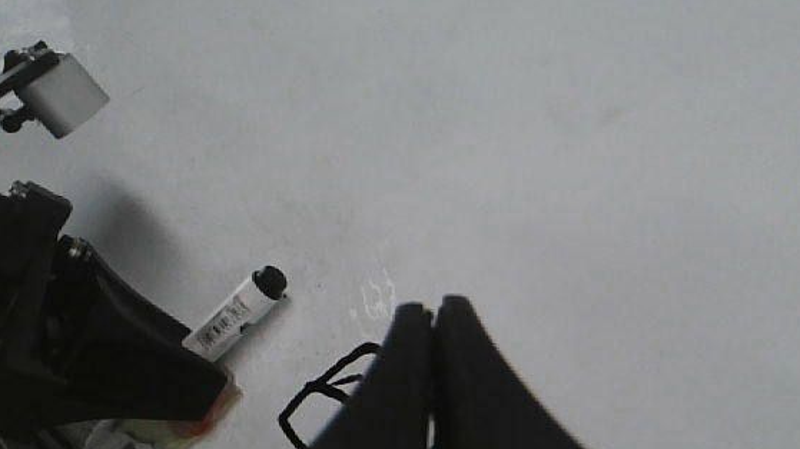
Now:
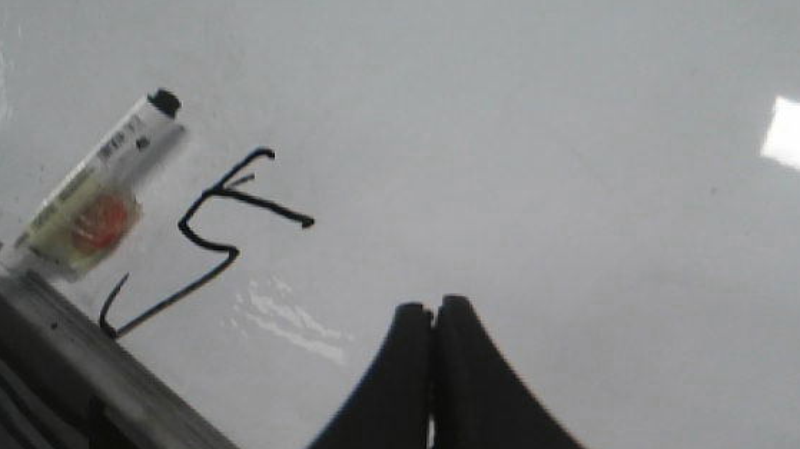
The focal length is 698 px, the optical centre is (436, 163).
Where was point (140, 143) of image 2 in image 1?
[244, 327]
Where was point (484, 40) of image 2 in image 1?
[631, 266]
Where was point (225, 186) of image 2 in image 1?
[329, 383]
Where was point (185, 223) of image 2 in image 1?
[285, 419]
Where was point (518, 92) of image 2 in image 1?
[674, 343]
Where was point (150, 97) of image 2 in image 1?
[257, 276]
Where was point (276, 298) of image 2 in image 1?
out of view
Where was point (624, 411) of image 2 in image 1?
out of view
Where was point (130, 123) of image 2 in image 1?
[234, 308]
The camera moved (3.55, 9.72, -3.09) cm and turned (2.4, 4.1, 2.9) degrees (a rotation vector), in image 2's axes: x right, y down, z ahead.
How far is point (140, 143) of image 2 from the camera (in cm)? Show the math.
In image 1: (244, 327)
Lens distortion: small
Corrected for the turn = (244, 327) rotated by (-2.4, -4.1, -2.9) degrees = (196, 373)
Disparity in y = 373 - 143 = 230 px
Pixels from centre = 373 - 163 = 210 px
Depth = (focal length * move down - pixels from centre * move ahead) / disparity = (698 * 9.72 - 210 * (-3.09)) / 230 = (6784.56 - (-648.9)) / 230 = 7433.46 / 230 = 32.3 cm
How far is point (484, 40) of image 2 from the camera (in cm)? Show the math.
In image 1: (631, 266)
Lens distortion: small
Corrected for the turn = (631, 266) rotated by (-2.4, -4.1, -2.9) degrees = (585, 285)
Disparity in y = 285 - 40 = 245 px
Pixels from centre = 285 - 163 = 122 px
Depth = (focal length * move down - pixels from centre * move ahead) / disparity = (698 * 9.72 - 122 * (-3.09)) / 245 = (6784.56 - (-376.98)) / 245 = 7161.54 / 245 = 29.2 cm
